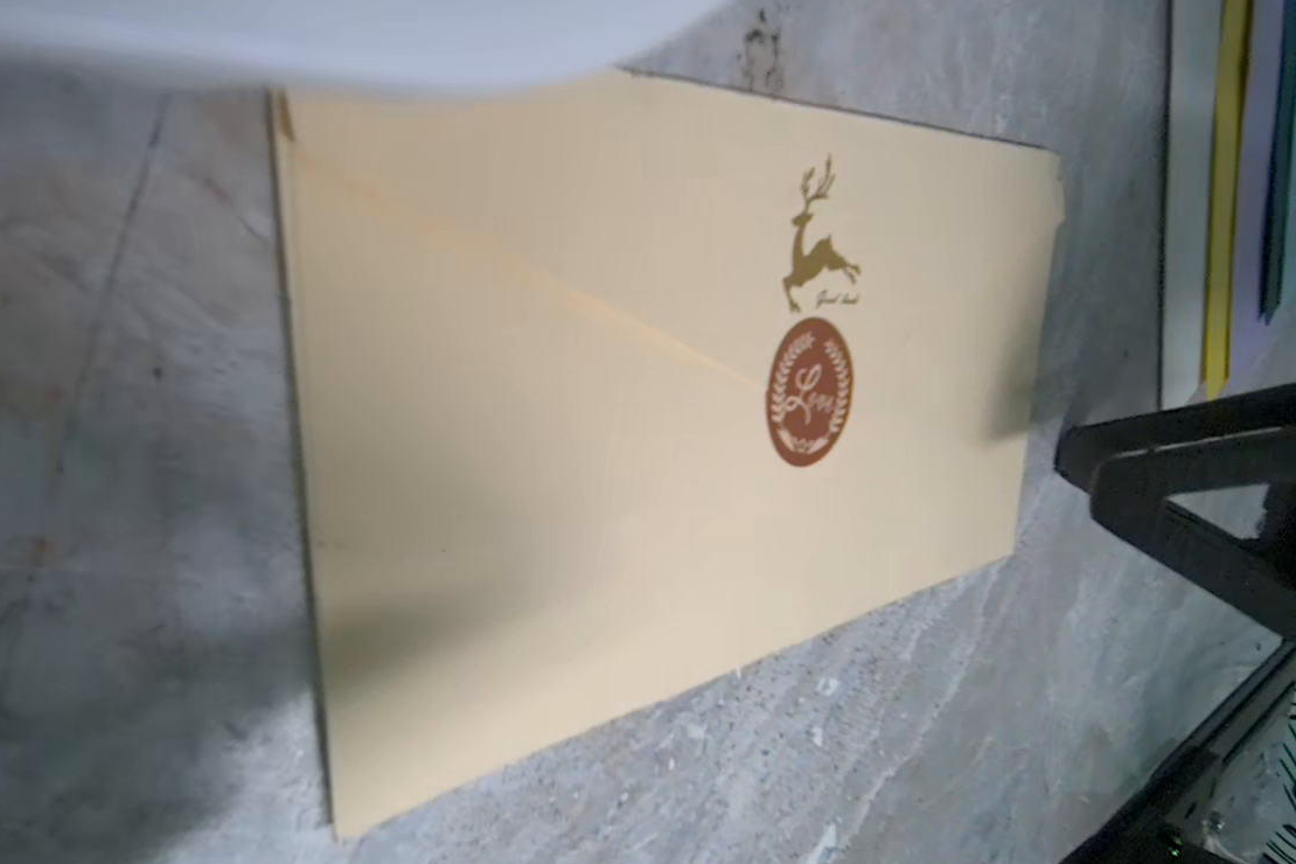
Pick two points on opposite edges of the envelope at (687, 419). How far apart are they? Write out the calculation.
Physical size ≈ 11.1 cm
Edge pixels: (660, 80), (709, 678)
Size in the image = √((709 - 660)² + (678 - 80)²) = 600 px
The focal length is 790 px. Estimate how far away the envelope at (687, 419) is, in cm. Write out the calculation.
Distance = focal length × physical size / size in the image = 790 × 11.1 / 600 = 14.6 cm
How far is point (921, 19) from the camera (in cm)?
17.3
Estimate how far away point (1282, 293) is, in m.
0.341
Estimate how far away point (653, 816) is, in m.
0.168
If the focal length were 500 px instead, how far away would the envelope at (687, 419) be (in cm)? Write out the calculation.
Distance = focal length × physical size / size in the image = 500 × 11.1 / 600 = 9.2 cm
